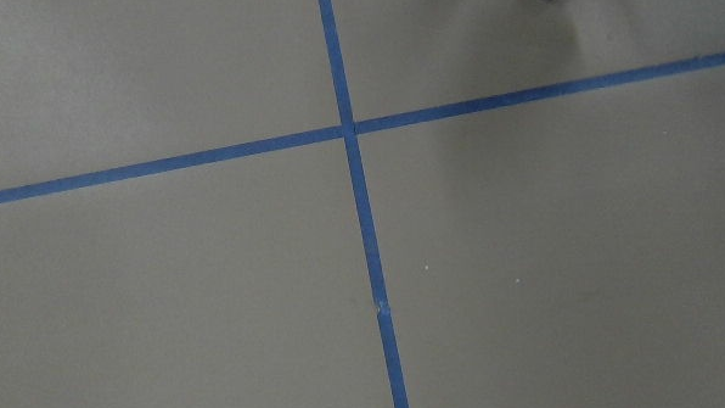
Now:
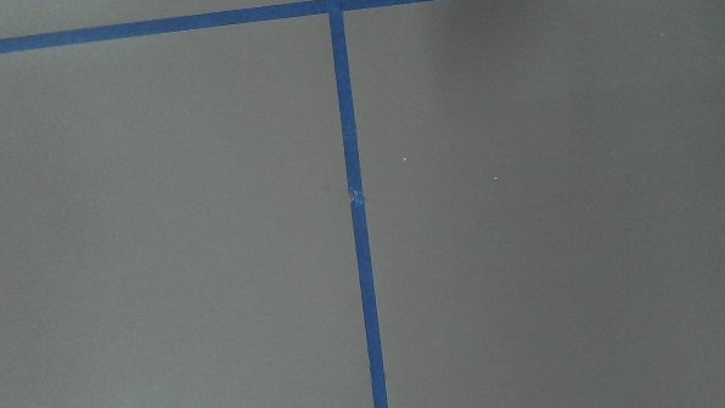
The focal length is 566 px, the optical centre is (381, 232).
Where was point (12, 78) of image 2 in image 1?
[53, 217]
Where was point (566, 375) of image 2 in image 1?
out of view
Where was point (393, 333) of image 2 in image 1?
out of view
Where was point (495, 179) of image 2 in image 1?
[516, 282]
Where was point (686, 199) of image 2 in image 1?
[709, 289]
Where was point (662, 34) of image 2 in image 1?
[663, 133]
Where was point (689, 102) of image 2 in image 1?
[698, 195]
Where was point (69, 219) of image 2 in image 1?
[106, 348]
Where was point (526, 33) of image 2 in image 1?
[532, 142]
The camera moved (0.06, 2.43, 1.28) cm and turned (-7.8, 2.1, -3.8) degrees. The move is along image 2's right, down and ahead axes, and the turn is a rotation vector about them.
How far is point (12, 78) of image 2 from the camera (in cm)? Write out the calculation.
In image 1: (53, 217)
Lens distortion: small
With the camera's turn undone = (53, 217) rotated by (7.8, -2.1, 3.8) degrees = (24, 115)
Shift in y = 115 − 78 = 37 px
Pixels from centre = 115 − 232 = -117 px
Depth = (focal length × move down − pixels from centre × move ahead) ÷ shift = (566 × 2.43 − (-117) × 1.28) ÷ 37 = (1375.38 − (-149.76)) ÷ 37 = 1525.14 ÷ 37 = 41.2 cm
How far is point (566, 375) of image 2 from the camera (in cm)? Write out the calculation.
In image 1: out of view, so can't triangulate
Depth by eye ≈ 41.3 cm
